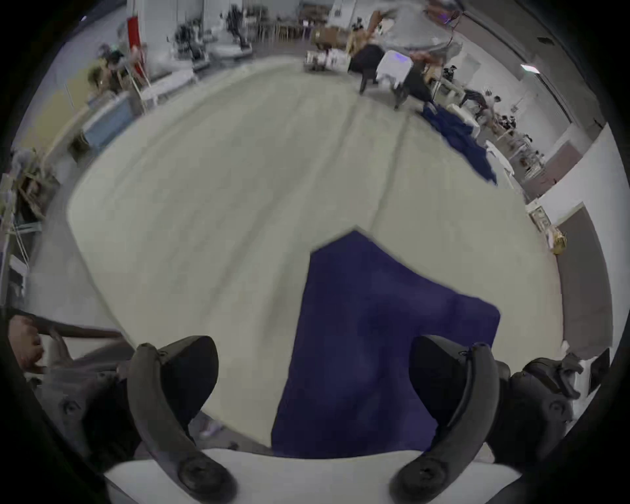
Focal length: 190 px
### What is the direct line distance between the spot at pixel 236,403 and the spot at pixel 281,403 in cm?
Roughly 5.0 centimeters.

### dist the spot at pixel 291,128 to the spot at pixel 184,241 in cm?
Roughly 29.0 centimeters.

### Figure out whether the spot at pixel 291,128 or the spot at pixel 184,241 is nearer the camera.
The spot at pixel 184,241.

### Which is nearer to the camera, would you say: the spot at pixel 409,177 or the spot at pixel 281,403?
The spot at pixel 281,403.

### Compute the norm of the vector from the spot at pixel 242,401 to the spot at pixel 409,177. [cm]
Roughly 43.2 centimeters.

